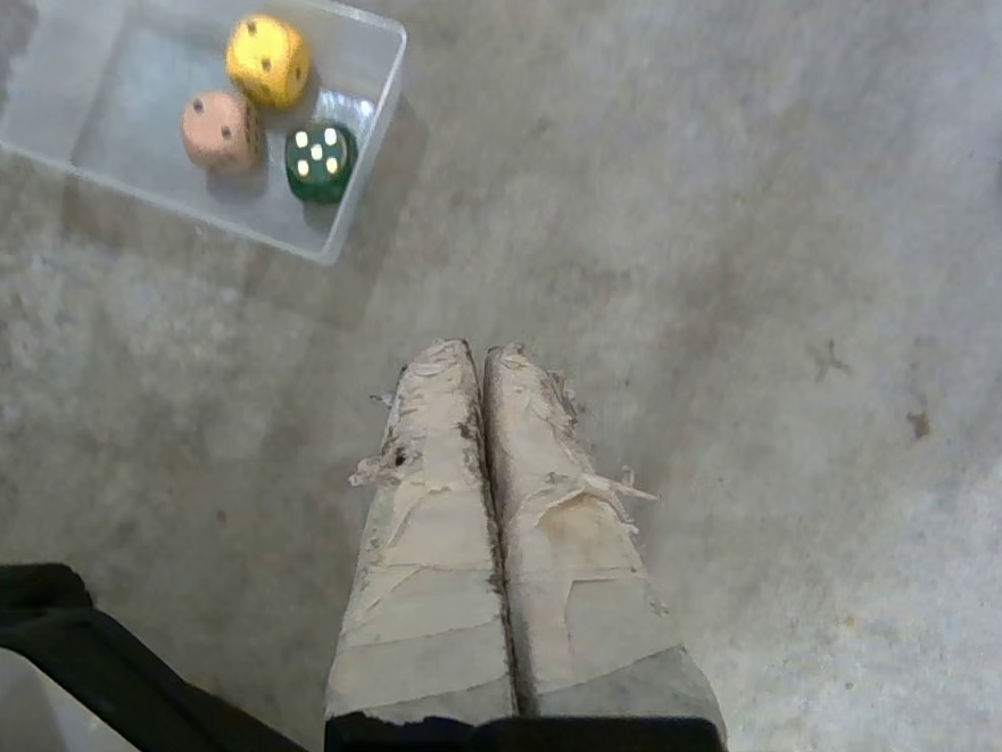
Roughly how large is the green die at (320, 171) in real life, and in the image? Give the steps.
Actual size ≈ 5.8 cm
Opposite edges: (320, 121), (320, 203)
Size in the image = 203 - 121 = 82 px
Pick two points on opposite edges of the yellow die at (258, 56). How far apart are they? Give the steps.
Actual size ≈ 6.2 cm
Opposite edges: (230, 42), (307, 80)
Size in the image = √((307 - 230)² + (80 - 42)²) = 86 px
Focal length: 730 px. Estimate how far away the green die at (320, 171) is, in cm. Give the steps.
Distance from the camera = focal length × actual size / size in the image = 730 × 5.8 / 82 = 51.6 cm
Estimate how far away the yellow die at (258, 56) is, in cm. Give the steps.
Distance from the camera = focal length × actual size / size in the image = 730 × 6.2 / 86 = 52.6 cm
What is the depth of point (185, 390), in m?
0.593
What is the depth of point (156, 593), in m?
0.588
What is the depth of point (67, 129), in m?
0.608
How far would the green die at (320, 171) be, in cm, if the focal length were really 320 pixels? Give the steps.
Distance from the camera = focal length × actual size / size in the image = 320 × 5.8 / 82 = 22.6 cm
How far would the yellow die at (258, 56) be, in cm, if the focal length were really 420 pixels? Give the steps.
Distance from the camera = focal length × actual size / size in the image = 420 × 6.2 / 86 = 30.3 cm
